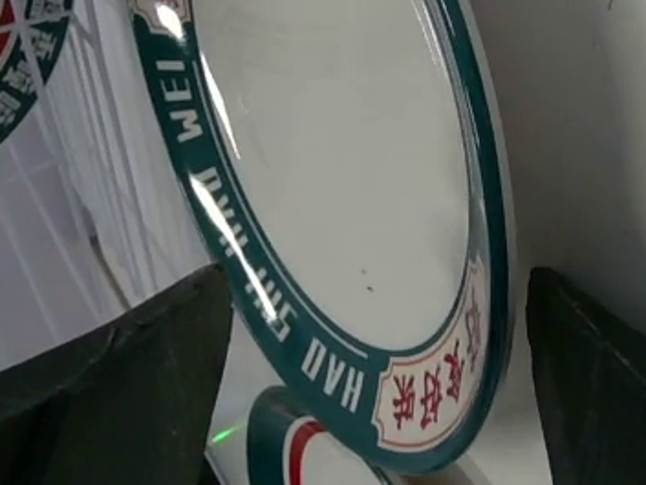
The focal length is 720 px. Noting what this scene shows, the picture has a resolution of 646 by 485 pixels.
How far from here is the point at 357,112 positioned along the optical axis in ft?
0.618

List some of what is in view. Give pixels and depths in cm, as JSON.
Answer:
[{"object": "plate", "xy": [315, 105], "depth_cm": 20.9}]

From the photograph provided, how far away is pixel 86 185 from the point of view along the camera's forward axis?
68.6cm

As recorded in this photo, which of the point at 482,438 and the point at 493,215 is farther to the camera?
the point at 482,438

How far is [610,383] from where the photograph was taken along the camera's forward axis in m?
0.088

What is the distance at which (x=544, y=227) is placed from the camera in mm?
141

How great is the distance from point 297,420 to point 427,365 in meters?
0.127

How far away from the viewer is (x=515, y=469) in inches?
7.29

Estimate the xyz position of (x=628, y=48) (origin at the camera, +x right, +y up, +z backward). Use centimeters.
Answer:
(4.8, 3.1, -10.7)

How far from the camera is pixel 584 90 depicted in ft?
0.390

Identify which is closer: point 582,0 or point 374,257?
point 582,0

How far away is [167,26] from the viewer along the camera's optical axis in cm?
25.7

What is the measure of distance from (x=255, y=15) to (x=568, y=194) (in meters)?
0.128

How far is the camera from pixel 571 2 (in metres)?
0.115

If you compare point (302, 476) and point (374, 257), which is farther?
point (302, 476)

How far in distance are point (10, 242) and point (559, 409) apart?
766mm

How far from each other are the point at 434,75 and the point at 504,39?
2.2 centimetres

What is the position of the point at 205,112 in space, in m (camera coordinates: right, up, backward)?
(-0.043, 0.048, -0.269)
